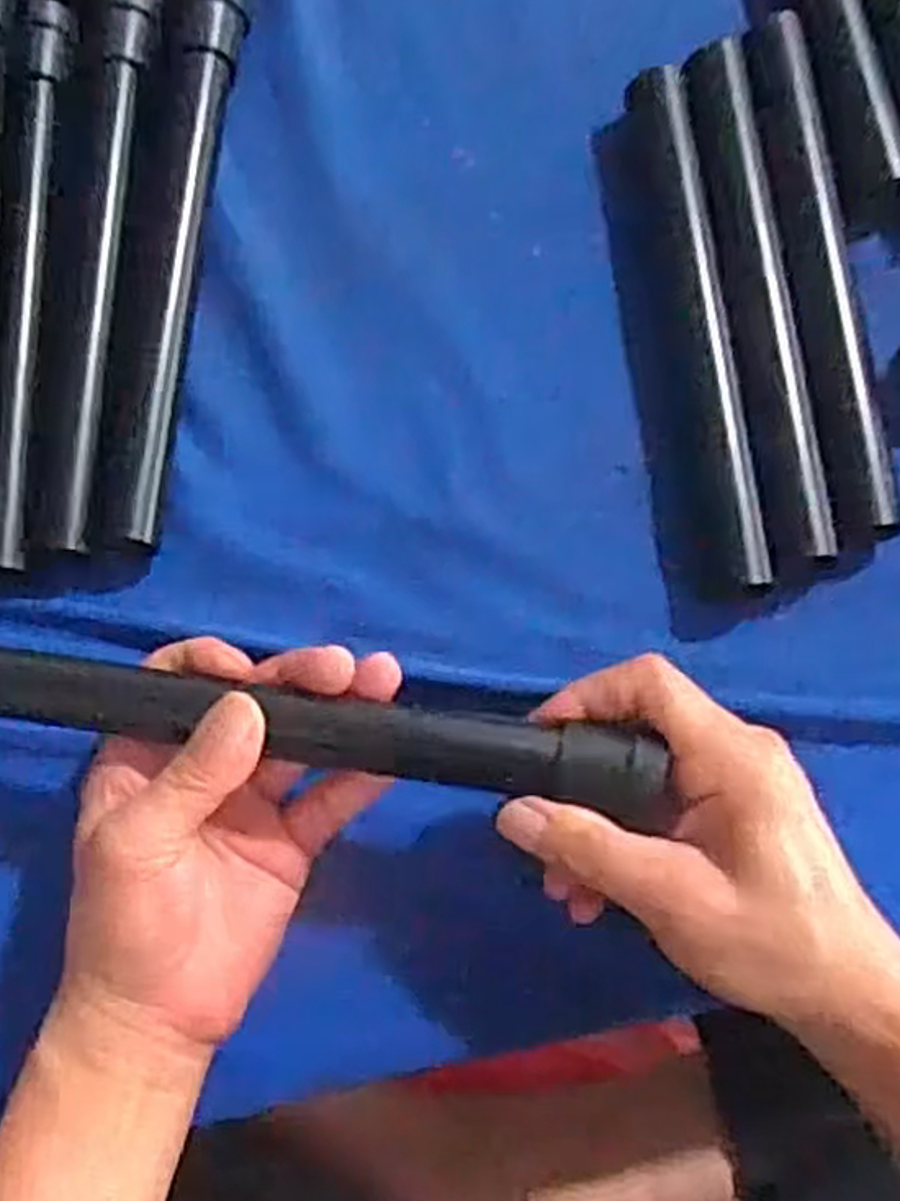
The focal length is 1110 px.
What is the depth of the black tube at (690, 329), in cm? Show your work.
Edges: (651, 68), (746, 597)
Physical size ~ 21.2 cm
Size in the image = sqrt((746 - 651)**2 + (597 - 68)**2) = 537 px
Depth = focal length * physical size / size in the image = 1110 * 21.2 / 537 = 43.8 cm
